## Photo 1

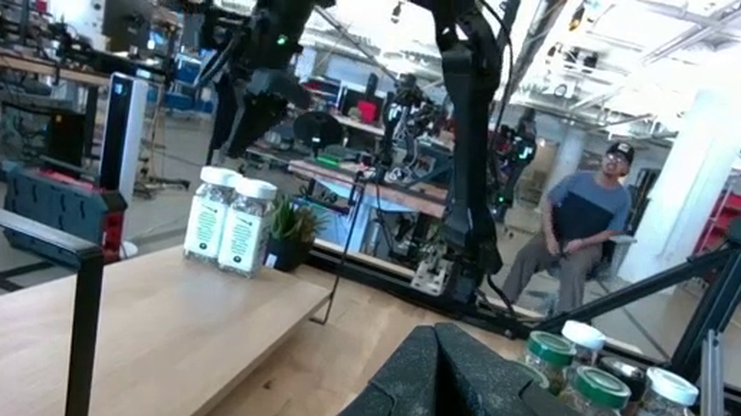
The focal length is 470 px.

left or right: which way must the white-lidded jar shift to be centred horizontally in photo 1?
right
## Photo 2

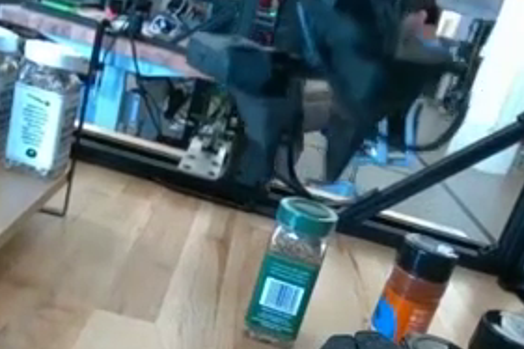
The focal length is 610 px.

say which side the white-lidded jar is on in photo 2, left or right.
left
